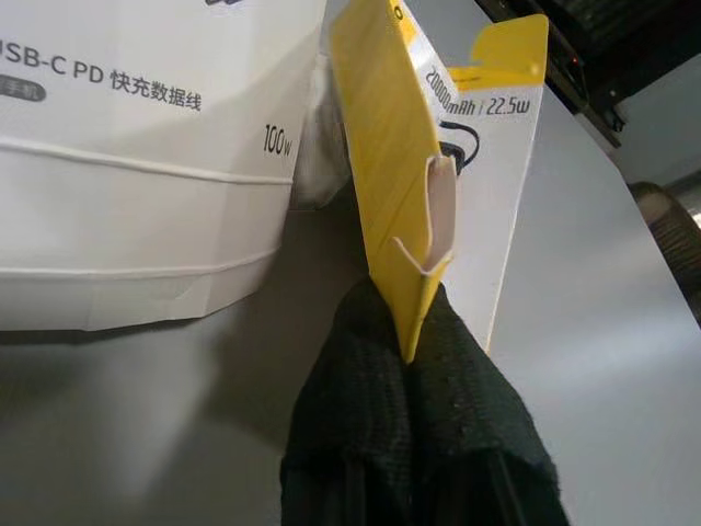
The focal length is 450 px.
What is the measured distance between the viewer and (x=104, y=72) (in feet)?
0.232

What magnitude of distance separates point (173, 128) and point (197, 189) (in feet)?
0.038

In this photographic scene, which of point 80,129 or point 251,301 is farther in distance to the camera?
point 251,301

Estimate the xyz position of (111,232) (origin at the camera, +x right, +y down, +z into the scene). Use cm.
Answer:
(-4.1, -0.5, 7.6)

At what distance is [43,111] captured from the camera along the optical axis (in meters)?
0.065

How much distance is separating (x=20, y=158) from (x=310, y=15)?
74 millimetres

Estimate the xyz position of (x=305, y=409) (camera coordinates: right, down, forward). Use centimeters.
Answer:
(-0.7, 2.1, 6.3)

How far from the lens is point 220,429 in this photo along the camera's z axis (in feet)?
0.345

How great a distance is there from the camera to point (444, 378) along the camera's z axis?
63mm

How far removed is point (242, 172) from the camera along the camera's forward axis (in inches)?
3.71

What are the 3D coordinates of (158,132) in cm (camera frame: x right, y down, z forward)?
(-3.4, -2.3, 7.7)

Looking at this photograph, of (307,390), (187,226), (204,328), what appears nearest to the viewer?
(307,390)

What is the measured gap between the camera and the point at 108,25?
71 millimetres

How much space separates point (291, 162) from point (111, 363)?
0.204 feet

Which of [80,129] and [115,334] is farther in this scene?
[115,334]

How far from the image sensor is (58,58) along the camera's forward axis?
6.7 cm

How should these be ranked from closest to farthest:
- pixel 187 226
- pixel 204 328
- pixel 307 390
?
pixel 307 390
pixel 187 226
pixel 204 328

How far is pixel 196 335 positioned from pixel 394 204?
0.194ft

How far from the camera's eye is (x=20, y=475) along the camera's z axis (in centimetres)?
7.9

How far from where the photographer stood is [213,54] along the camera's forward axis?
0.275ft

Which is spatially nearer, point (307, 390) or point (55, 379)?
point (307, 390)

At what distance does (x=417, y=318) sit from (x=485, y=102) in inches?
5.52

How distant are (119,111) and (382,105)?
0.059 m
